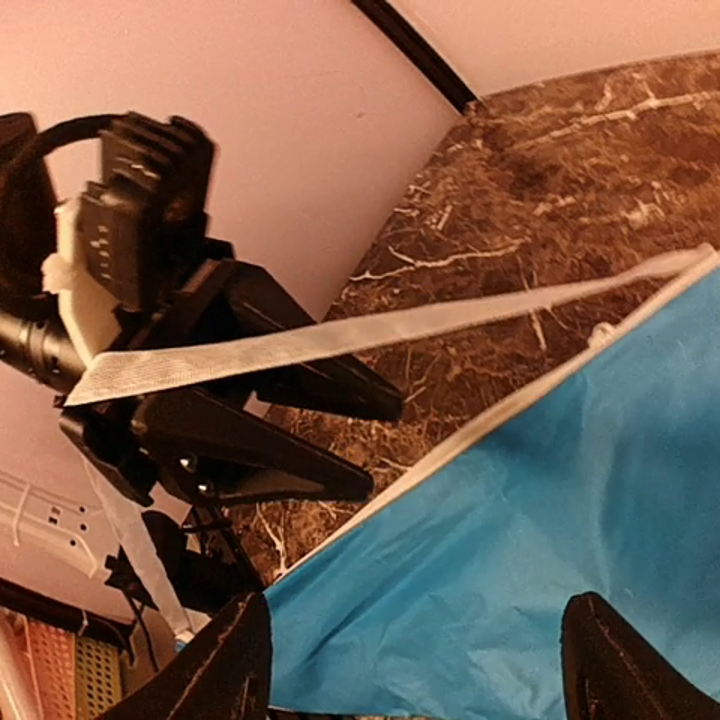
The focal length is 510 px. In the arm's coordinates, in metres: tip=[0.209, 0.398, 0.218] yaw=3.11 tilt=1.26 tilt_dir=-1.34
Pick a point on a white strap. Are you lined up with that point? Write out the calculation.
White strap: at (114, 375)
Going straight down, the gripper lands at: (670, 664)
Gap right in the image ≈ -0.083 m
Gap up in the image ≈ 0.072 m
Image right, in the arm's axes = (cos(yaw), sin(yaw)) = (cos(3.11), sin(3.11)) = (-1.000, 0.032)
Image up, in the arm's axes = (-sin(yaw), cos(yaw)) = (-0.032, -1.000)
Move = gap right × image right + gap up × image up = -0.083 × (-1.000, 0.032) + 0.072 × (-0.032, -1.000) = (0.081, -0.075) m
Goal = tip + move = (0.209, 0.398) + (0.081, -0.075) = (0.290, 0.323) m
Length of the move = √(0.081² + (-0.075)²) = 0.110 m
Lined up (within 0.02 m)? 0.110 ≥ 0.02, so no
